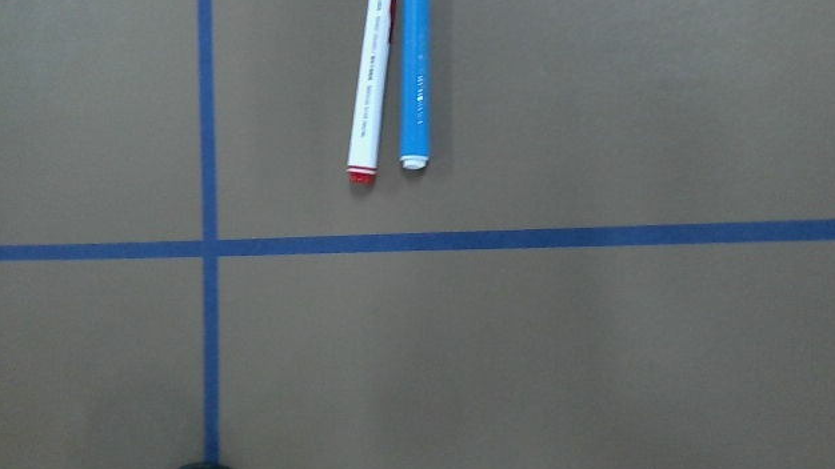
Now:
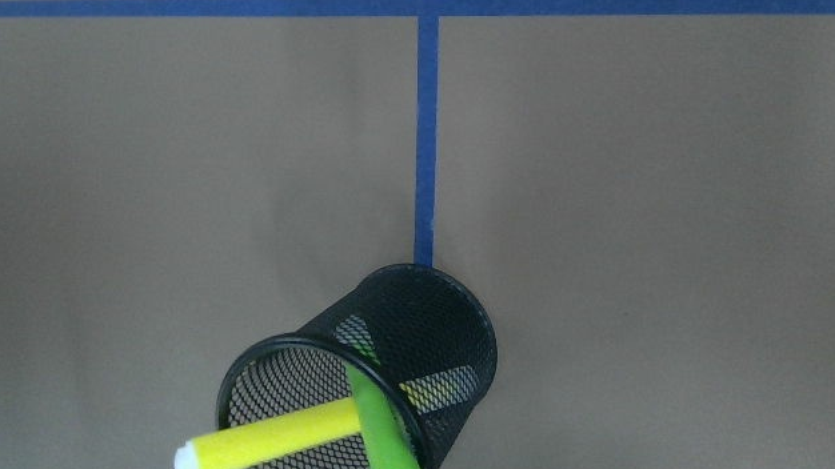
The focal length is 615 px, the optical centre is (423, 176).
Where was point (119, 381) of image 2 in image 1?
out of view
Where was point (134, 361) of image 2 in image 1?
out of view
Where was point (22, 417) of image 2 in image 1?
out of view
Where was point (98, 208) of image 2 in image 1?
out of view
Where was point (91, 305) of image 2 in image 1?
out of view
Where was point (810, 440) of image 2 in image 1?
out of view
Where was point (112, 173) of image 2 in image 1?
out of view
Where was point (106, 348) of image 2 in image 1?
out of view
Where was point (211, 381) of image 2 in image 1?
out of view
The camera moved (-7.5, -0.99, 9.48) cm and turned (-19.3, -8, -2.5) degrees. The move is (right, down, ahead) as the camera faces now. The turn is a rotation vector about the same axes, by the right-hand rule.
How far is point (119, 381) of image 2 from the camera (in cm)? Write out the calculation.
Same point in image 1: out of view, so can't triangulate
Depth: about 39.9 cm
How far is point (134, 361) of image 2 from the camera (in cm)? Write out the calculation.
Same point in image 1: out of view, so can't triangulate
Depth: about 39.0 cm
